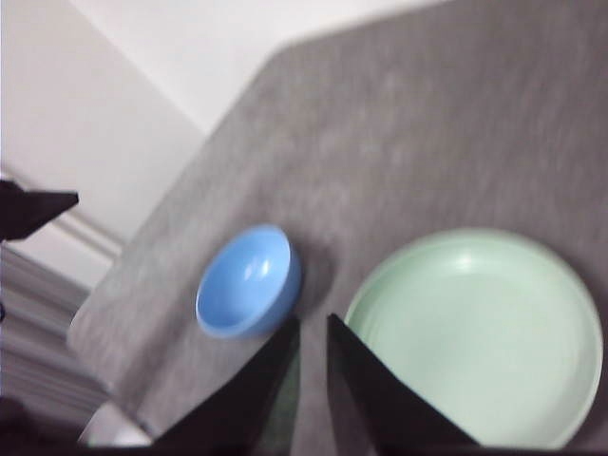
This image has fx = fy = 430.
**Question:** How wide is the bowl from the gripper's point of view?
A) 8 centimeters
B) 13 centimeters
C) 40 centimeters
D) 23 centimeters
**Answer:** B) 13 centimeters

**Question:** Find the distance between the bowl and the camera.
A) 38 centimeters
B) 77 centimeters
C) 54 centimeters
D) 26 centimeters
**Answer:** C) 54 centimeters

**Question:** How far away does the plate sit from the point where this was shot?
A) 34 centimeters
B) 72 centimeters
C) 8 centimeters
D) 16 centimeters
**Answer:** A) 34 centimeters

